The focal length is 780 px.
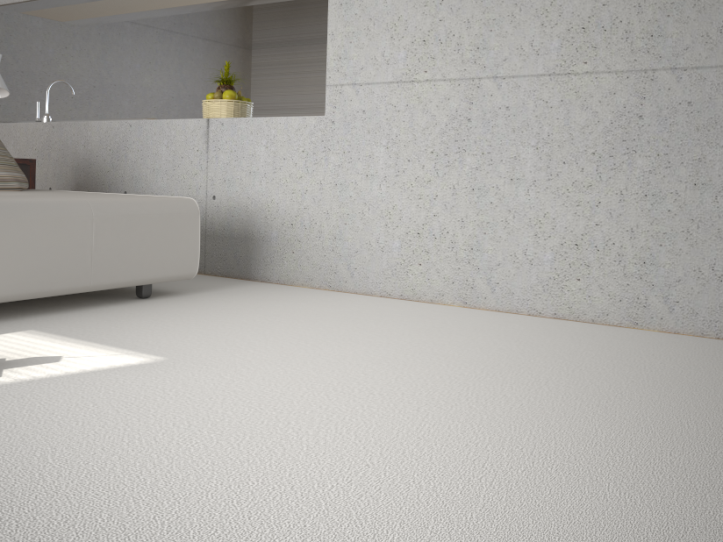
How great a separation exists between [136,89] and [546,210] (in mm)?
6223

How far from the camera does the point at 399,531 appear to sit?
4.90 feet

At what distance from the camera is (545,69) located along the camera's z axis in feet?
12.1

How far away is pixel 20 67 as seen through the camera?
24.6ft

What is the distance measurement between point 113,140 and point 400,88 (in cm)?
240

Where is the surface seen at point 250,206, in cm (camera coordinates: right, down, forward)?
(-69, -40, 484)

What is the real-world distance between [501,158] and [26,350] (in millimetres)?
2304

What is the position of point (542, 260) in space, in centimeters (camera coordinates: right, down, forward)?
(89, -5, 379)

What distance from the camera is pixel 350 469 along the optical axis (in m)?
1.80

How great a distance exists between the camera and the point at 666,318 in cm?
348

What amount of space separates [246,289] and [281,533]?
3.06 meters

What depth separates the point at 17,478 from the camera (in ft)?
5.65

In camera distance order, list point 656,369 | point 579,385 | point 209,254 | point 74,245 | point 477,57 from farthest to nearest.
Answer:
point 209,254, point 477,57, point 74,245, point 656,369, point 579,385

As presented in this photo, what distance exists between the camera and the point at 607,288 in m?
3.62

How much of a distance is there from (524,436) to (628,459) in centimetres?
27

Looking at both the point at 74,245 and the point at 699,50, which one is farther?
the point at 74,245

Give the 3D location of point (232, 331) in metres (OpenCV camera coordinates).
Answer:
(-0.53, 0.25, 3.29)

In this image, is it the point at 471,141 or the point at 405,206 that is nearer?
the point at 471,141

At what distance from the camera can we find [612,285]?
3.61m

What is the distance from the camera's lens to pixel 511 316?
3.81 m

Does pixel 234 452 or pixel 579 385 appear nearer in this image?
pixel 234 452

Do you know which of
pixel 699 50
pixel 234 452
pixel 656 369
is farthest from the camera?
pixel 699 50

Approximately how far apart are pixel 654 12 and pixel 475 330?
1653 millimetres
